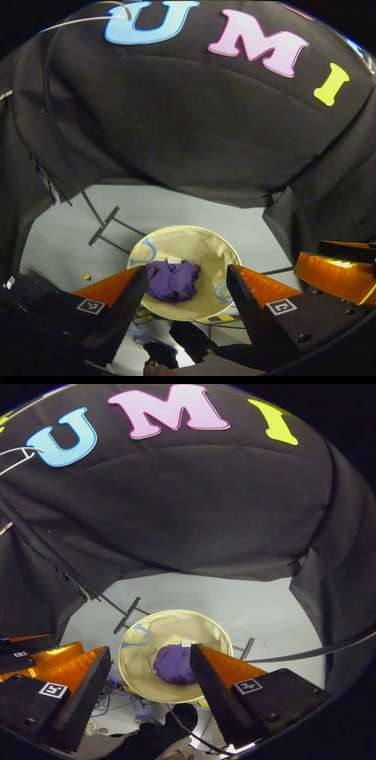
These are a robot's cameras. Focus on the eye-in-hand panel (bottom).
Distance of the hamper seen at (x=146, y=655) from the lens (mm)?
about 535 millimetres
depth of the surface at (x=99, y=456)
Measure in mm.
about 426 millimetres
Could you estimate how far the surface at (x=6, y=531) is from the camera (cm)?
about 50 centimetres
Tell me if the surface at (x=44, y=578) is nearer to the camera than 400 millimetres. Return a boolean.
false
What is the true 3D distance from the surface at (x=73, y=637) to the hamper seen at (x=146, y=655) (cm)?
about 84 centimetres
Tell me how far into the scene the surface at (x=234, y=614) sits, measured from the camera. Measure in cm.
about 69 centimetres
